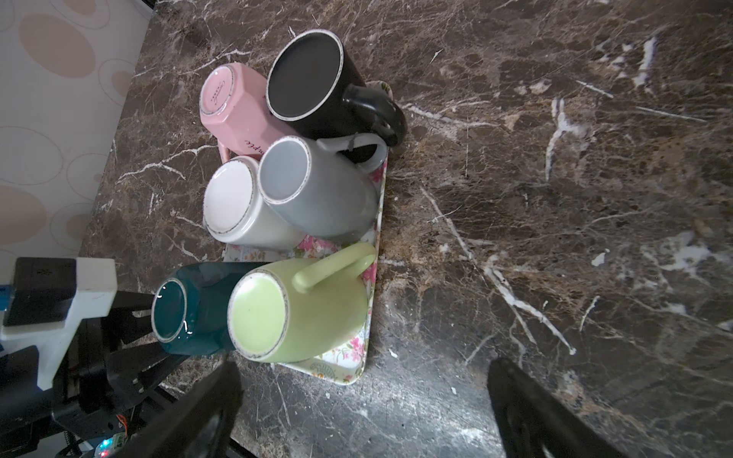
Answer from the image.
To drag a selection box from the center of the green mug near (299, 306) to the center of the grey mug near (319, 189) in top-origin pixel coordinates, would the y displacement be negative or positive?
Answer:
negative
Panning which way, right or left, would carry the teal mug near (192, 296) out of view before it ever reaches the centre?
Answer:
right
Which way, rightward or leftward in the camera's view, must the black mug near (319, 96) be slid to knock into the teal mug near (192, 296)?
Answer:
leftward
